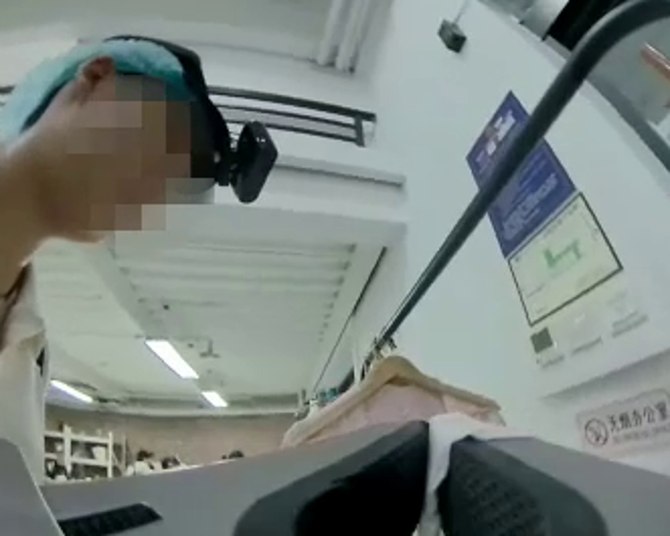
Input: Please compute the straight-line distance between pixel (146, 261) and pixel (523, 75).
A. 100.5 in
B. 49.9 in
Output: A. 100.5 in
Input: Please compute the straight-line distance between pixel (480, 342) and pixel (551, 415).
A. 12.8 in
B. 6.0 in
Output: A. 12.8 in
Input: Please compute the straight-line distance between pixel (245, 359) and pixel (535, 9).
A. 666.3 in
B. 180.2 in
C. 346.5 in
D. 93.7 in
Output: B. 180.2 in
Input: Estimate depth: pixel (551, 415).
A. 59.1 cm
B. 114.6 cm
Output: A. 59.1 cm
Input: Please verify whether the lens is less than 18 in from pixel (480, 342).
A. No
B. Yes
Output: A. No
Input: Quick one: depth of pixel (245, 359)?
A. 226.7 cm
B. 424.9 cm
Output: B. 424.9 cm
